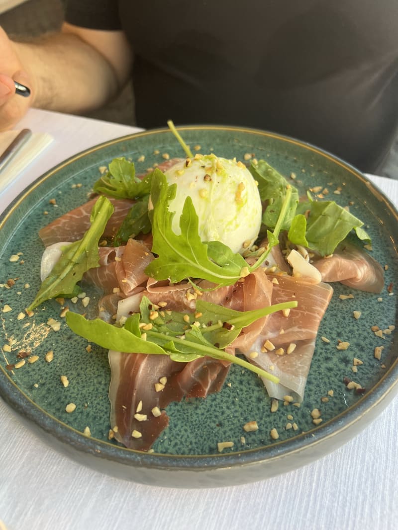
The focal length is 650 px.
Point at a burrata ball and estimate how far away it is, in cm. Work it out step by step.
Location: (217, 199)
Edge pixels: (180, 161), (255, 238)
Size in pixels = sqrt((255 - 180)^2 + (238 - 161)^2) = 107 px
Real size ≈ 6.8 cm
Depth = focal length * real size / size in pixels = 650 * 6.8 / 107 = 41.3 cm
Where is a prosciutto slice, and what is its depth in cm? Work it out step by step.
Location: (288, 335)
Edge pixels: (271, 396), (304, 278)
Size in pixels = sqrt((304 - 271)^2 + (396 - 278)^2) = 123 px
Real size ≈ 7.1 cm
Depth = focal length * real size / size in pixels = 650 * 7.1 / 123 = 37.5 cm
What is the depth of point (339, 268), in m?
0.406
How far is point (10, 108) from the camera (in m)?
0.534
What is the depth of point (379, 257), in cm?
42.5
